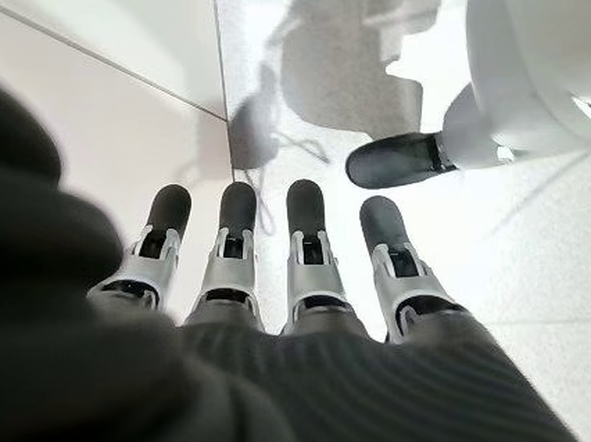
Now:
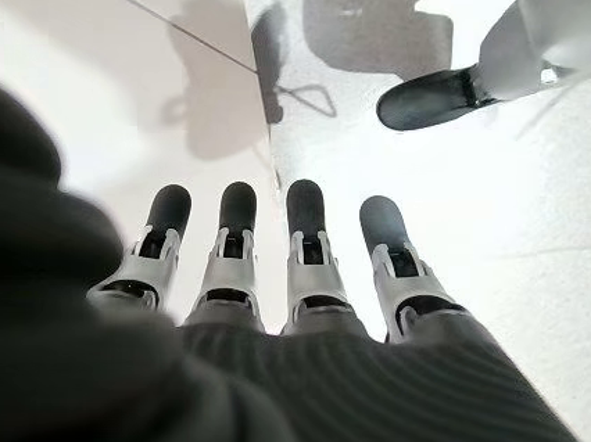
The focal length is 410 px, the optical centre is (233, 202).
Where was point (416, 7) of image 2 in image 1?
[388, 70]
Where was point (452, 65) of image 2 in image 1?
[421, 129]
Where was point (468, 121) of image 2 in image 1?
[432, 185]
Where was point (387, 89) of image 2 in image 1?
[357, 146]
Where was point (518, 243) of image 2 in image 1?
[481, 312]
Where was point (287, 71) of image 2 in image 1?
[260, 120]
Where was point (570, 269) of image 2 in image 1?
[534, 343]
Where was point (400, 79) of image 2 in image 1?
[369, 138]
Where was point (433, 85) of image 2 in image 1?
[401, 146]
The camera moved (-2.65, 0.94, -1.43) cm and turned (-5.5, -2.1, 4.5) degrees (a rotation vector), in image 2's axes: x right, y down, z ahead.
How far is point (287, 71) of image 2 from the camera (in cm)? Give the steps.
Same point in image 1: (260, 120)
Lens distortion: small
Without the rotation = (260, 120) rotated by (5.5, 2.1, -4.5) degrees = (268, 75)
Parallax in x = 268 - 287 = -19 px
Pixels from centre = 268 - 233 = 35 px
Depth = (focal length · move right - pixels from centre · move ahead) / parallax = (410 · (-2.65) - 35 · (-1.43)) / (-19) = (-1086.5 - (-50.05)) / (-19) = -1036.45 / (-19) = 54.6 cm
